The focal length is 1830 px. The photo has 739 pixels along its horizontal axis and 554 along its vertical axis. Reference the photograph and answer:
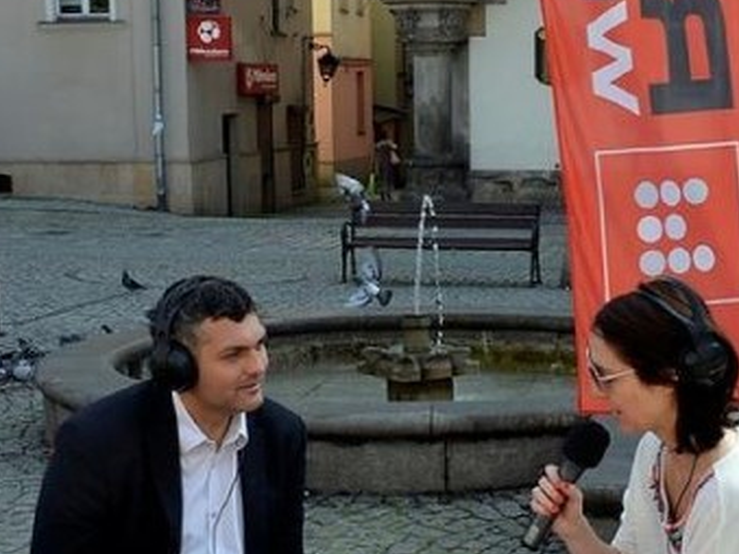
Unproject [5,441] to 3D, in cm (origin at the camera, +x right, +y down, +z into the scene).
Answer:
(-208, 95, 1066)

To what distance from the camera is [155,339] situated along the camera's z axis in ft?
13.8

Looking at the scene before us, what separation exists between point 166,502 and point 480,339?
8.79m

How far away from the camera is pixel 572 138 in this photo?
6187 mm

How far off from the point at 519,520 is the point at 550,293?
10316 mm

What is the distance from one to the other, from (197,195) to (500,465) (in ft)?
77.7

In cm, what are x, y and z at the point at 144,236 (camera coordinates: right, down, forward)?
(-318, -56, 2649)

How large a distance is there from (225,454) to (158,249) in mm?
20372

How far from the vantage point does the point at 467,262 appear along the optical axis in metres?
21.7

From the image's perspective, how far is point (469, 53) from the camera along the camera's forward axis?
29.3 meters

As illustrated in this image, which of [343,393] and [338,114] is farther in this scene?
[338,114]

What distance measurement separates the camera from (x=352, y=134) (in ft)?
146

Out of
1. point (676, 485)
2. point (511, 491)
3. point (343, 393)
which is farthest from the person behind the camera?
point (343, 393)

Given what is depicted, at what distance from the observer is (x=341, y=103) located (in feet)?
144

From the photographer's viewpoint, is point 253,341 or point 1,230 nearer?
point 253,341

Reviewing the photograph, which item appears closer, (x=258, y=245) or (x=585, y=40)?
(x=585, y=40)

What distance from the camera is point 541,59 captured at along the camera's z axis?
28.6 metres

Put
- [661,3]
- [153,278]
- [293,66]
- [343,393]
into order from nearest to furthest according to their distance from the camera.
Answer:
[661,3], [343,393], [153,278], [293,66]

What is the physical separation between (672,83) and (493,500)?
315 centimetres

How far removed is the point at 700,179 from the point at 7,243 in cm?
1981

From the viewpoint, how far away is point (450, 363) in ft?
34.8

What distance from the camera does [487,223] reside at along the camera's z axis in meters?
19.7

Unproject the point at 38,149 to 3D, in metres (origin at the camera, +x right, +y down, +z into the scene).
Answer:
(-5.66, -2.16, 32.22)
